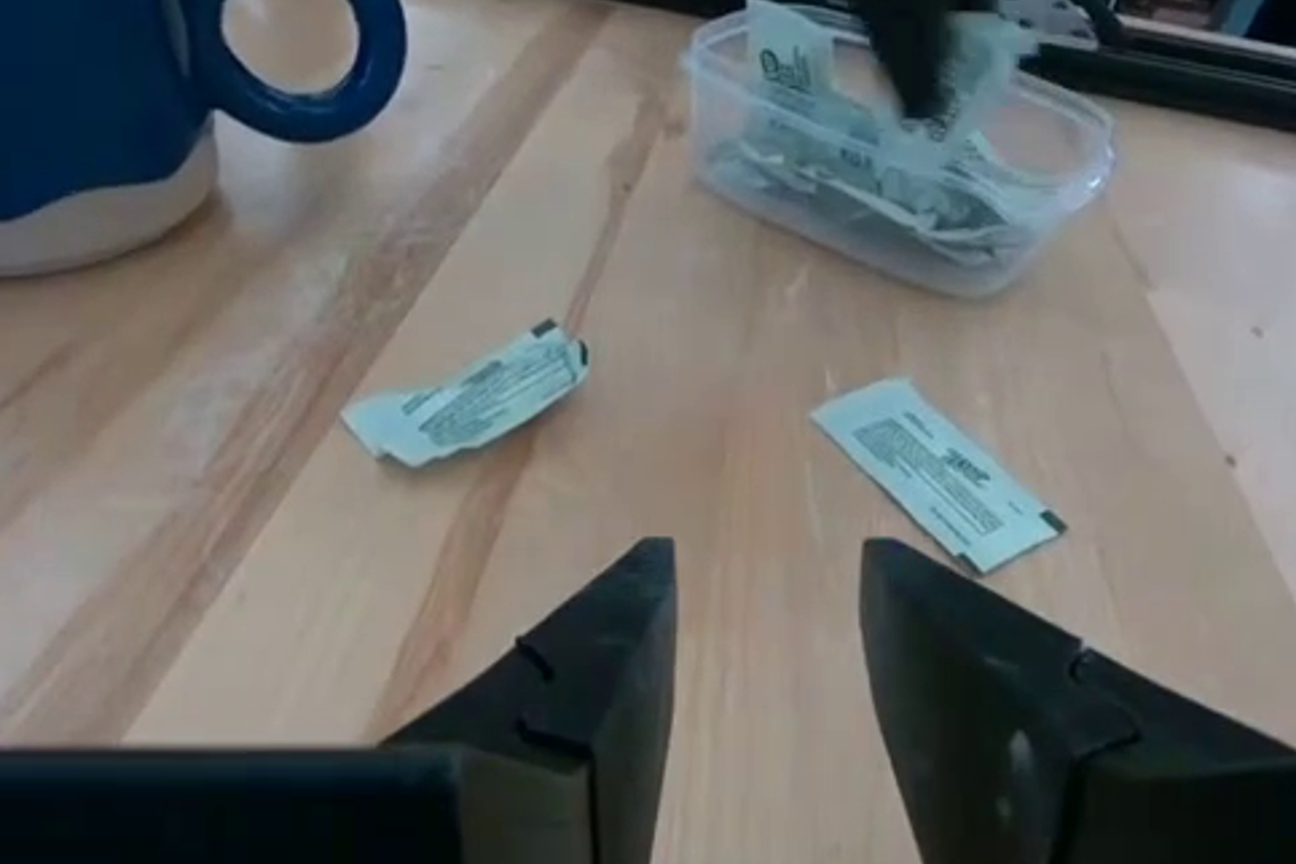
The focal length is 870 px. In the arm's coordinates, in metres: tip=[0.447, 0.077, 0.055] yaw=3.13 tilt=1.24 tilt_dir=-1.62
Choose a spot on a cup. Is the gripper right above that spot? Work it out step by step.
Cup: pixel (28, 68)
Spot straight below the gripper: (693, 812)
Gap right in the picture ≈ -0.165 m
Gap up in the picture ≈ 0.134 m
Picture right, in the arm's axes = (cos(yaw), sin(yaw)) = (cos(3.13), sin(3.13)) = (-1.000, 0.012)
Picture up, in the arm's axes = (-sin(yaw), cos(yaw)) = (-0.012, -1.000)
Move = gap right × picture right + gap up × picture up = -0.165 × (-1.000, 0.012) + 0.134 × (-0.012, -1.000) = (0.163, -0.136) m
Target = tip + move = (0.447, 0.077) + (0.163, -0.136) = (0.610, -0.059) m
Length of the move = √(0.163² + (-0.136)²) = 0.212 m
Lined up (within 0.02 m)? 0.212 ≥ 0.02, so no
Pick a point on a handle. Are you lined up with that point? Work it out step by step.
Handle: pixel (304, 119)
Spot straight below the gripper: (693, 812)
Gap right in the picture ≈ -0.124 m
Gap up in the picture ≈ 0.192 m
Picture right, in the arm's axes = (cos(yaw), sin(yaw)) = (cos(3.13), sin(3.13)) = (-1.000, 0.012)
Picture up, in the arm's axes = (-sin(yaw), cos(yaw)) = (-0.012, -1.000)
Move = gap right × picture right + gap up × picture up = -0.124 × (-1.000, 0.012) + 0.192 × (-0.012, -1.000) = (0.122, -0.193) m
Target = tip + move = (0.447, 0.077) + (0.122, -0.193) = (0.569, -0.116) m
Length of the move = √(0.122² + (-0.193)²) = 0.228 m
Lined up (within 0.02 m)? 0.228 ≥ 0.02, so no
